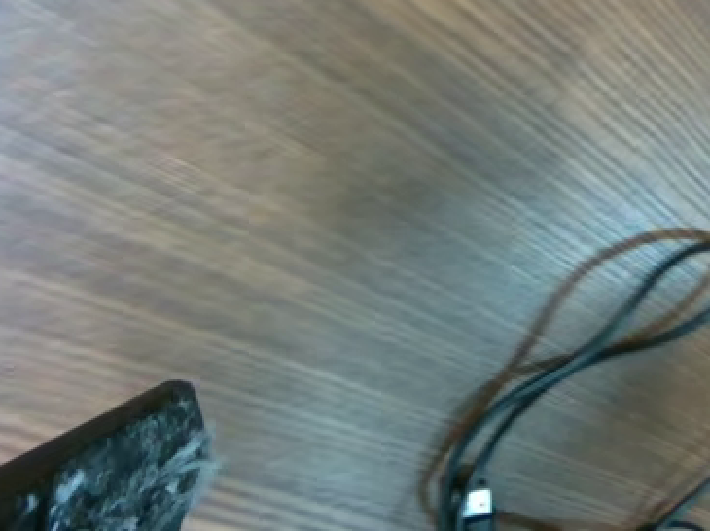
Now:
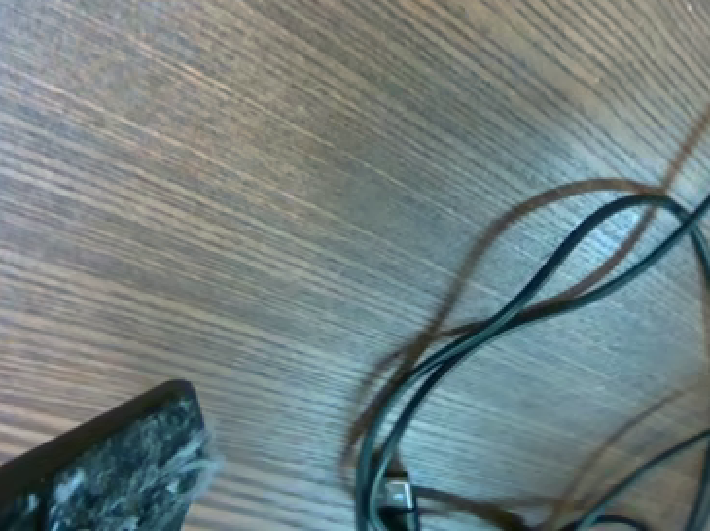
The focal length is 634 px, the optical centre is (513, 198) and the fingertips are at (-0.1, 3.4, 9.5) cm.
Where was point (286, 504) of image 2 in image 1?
out of view
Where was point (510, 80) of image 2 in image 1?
[573, 150]
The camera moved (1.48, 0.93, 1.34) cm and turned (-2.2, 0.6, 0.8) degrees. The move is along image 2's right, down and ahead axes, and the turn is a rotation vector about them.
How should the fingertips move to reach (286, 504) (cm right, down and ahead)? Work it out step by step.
Match in image 1: out of view, so can't triangulate
Depth: about 18.0 cm
Right of the camera = (x - centre x) * depth / focal length = (286 - 513) * 18.0 / 634 = -6.4 cm
Down from the camera = (y - centre y) * depth / focal length = (504 - 198) * 18.0 / 634 = 8.7 cm
Offset = (right, down, depth) - fingertips = (-6.4, 8.7, 18.0) - (-0.1, 3.4, 9.5) = (-6.3, 5.3, 8.5) cm
Is that point where the fingertips would close? no
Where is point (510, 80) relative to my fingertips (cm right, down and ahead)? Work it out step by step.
Match in image 1: (573, 150)
Lens distortion: small
With the camera's turn undone = (573, 150) rotated by (2.2, -0.6, -0.8) degrees = (566, 125)
Disparity in x = 566 - 510 = 56 px
Pixels from centre = 566 - 513 = 53 px
Depth = (focal length * move right - pixels from centre * move ahead) / disparity = (634 * 1.48 - 53 * 1.34) / 56 = (938.32 - 71.02) / 56 = 867.3 / 56 = 15.5 cm
Right of the camera = (x - centre x) * depth / focal length = (510 - 513) * 15.5 / 634 = -0.1 cm
Down from the camera = (y - centre y) * depth / focal length = (80 - 198) * 15.5 / 634 = -2.9 cm
Offset = (right, down, depth) - fingertips = (-0.1, -2.9, 15.5) - (-0.1, 3.4, 9.5) = (0.0, -6.3, 6.0) cm
Is that point where the fingertips would close? no
